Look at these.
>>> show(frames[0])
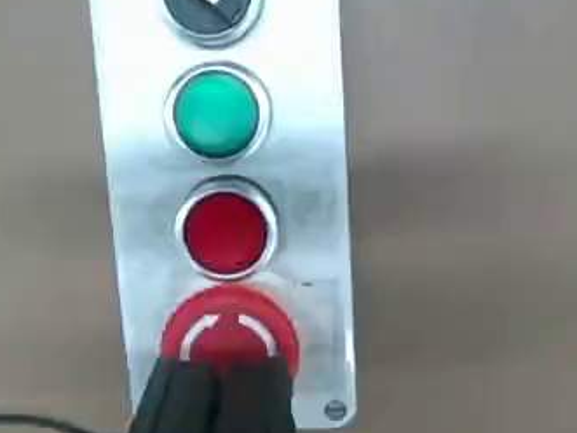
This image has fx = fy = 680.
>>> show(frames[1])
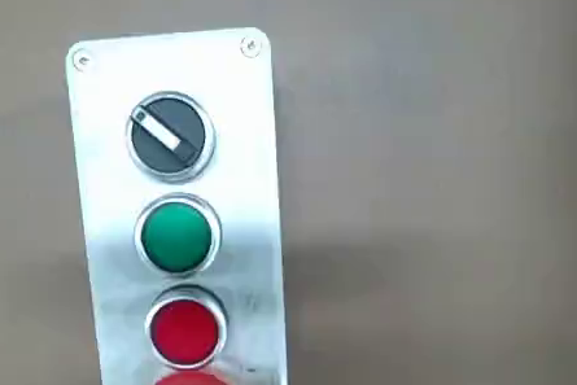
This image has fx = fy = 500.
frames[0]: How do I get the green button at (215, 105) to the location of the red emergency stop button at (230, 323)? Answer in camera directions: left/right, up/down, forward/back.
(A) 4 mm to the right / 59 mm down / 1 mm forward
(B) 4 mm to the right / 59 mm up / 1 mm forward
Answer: (A) 4 mm to the right / 59 mm down / 1 mm forward
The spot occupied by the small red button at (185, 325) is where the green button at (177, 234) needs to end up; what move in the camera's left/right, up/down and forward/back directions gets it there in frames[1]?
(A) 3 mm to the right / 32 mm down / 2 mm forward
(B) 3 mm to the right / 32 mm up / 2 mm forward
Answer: (A) 3 mm to the right / 32 mm down / 2 mm forward
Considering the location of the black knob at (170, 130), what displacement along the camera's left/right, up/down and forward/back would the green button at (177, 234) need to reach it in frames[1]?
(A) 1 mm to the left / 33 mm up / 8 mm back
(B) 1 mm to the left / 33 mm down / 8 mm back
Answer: (A) 1 mm to the left / 33 mm up / 8 mm back
